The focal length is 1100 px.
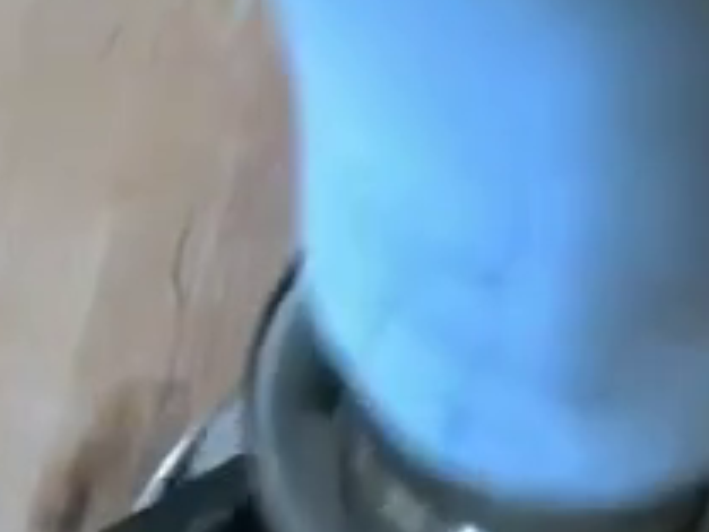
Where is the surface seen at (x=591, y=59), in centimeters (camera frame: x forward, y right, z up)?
(4.5, 1.0, 0.9)

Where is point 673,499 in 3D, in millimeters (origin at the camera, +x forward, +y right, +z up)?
(77, 23, -17)

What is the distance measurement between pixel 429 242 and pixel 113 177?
0.462 ft

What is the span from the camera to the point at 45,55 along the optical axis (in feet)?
0.70

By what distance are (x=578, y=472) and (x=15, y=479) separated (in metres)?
0.11

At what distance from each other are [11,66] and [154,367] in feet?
0.24

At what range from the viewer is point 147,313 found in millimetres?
176

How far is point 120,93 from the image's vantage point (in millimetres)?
206

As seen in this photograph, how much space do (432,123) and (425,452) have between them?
3.1 cm

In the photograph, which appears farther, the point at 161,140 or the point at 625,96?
the point at 161,140

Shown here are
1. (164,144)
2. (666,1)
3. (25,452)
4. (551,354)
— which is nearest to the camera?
(666,1)

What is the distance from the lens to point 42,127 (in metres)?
0.20

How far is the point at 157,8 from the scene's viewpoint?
220 millimetres

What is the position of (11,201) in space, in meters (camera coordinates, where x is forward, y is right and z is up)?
(0.193, -0.055, 0.010)

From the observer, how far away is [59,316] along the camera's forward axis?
0.584ft

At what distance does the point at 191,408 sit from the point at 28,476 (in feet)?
0.08

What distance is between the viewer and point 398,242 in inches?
2.47

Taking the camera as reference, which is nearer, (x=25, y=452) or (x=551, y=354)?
(x=551, y=354)

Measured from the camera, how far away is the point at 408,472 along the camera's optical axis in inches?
3.14

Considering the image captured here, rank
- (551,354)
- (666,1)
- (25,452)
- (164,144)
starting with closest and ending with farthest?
(666,1) → (551,354) → (25,452) → (164,144)

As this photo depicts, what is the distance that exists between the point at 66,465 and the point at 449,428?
3.96 inches

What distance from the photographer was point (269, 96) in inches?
7.99

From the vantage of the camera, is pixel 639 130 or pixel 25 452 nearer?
pixel 639 130
